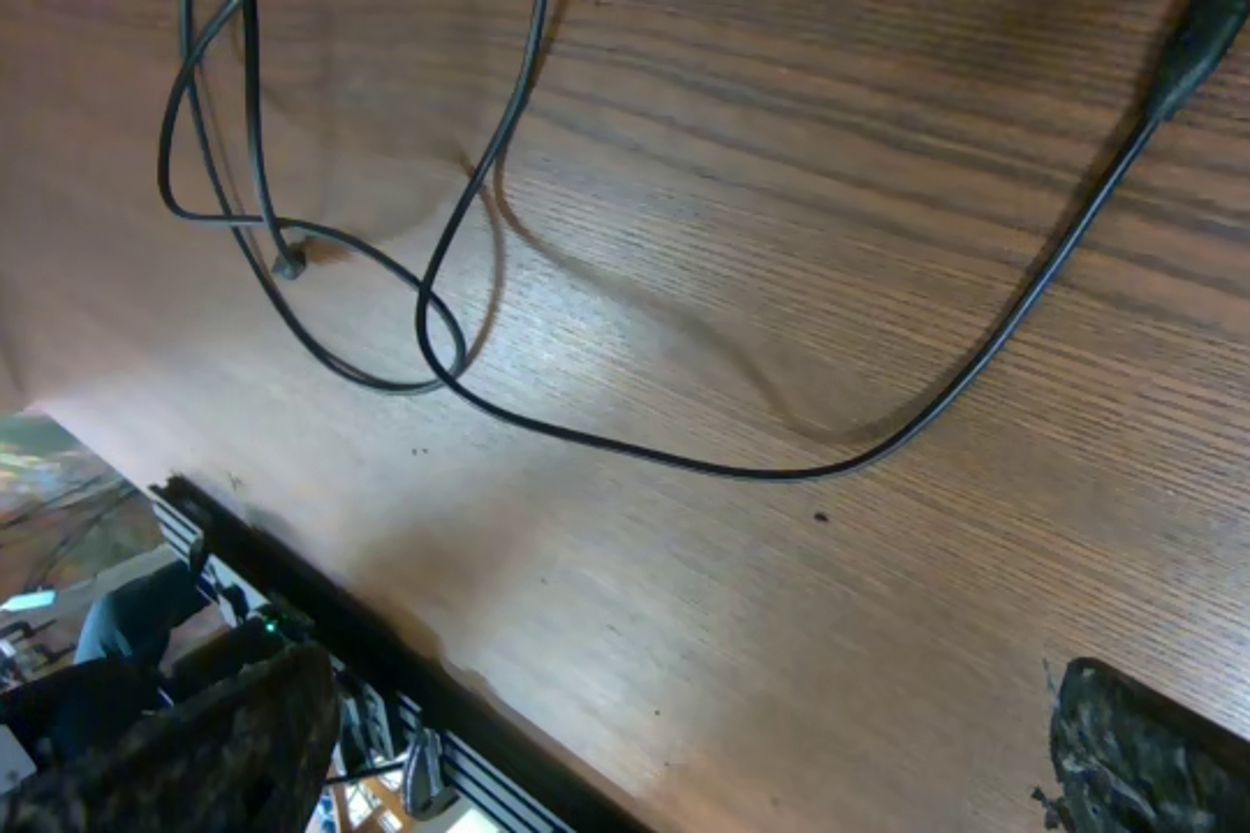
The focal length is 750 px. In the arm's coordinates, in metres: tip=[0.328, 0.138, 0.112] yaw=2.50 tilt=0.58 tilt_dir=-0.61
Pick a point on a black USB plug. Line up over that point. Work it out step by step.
Black USB plug: pixel (1204, 38)
Spot straight below the gripper: (974, 380)
Offset right in the image ≈ 0.031 m
Offset up in the image ≈ 0.077 m
Image right, in the arm's axes = (cos(yaw), sin(yaw)) = (cos(2.50), sin(2.50)) = (-0.801, 0.598)
Image up, in the arm's axes = (-sin(yaw), cos(yaw)) = (-0.598, -0.801)
Move = offset right * image right + offset up * image up = 0.031 * (-0.801, 0.598) + 0.077 * (-0.598, -0.801) = (-0.071, -0.043) m
Target = tip + move = (0.328, 0.138) + (-0.071, -0.043) = (0.257, 0.095) m
Length of the move = sqrt((-0.071)^2 + (-0.043)^2) = 0.083 m
Lined up before moving (within 0.02 m)? 0.083 >= 0.02, so no
